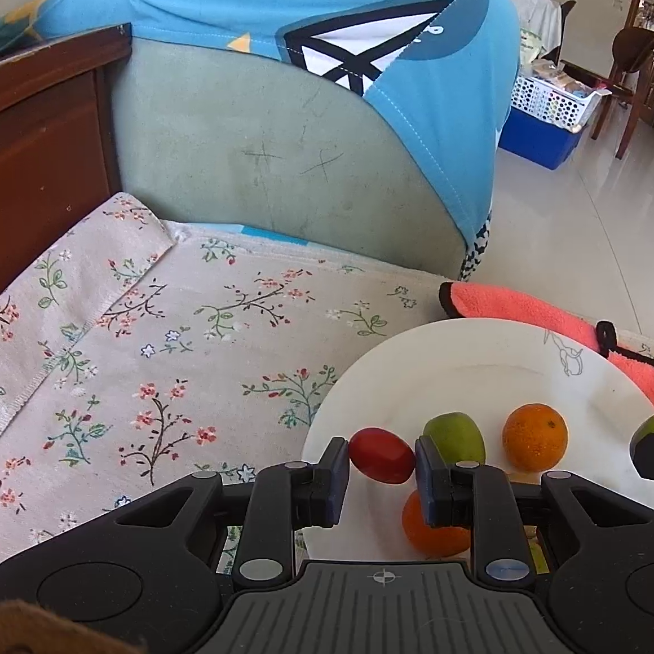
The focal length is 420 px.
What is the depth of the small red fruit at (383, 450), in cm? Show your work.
Real size ≈ 1.8 cm
Opposite edges: (368, 477), (394, 434)
Size in pixels = √((394 − 368)² + (477 − 434)²) = 50 px
Distance = focal length × real size / size in pixels = 420 × 1.8 / 50 = 15.1 cm
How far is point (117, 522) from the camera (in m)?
0.067
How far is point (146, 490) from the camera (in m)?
0.169
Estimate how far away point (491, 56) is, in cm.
21.9
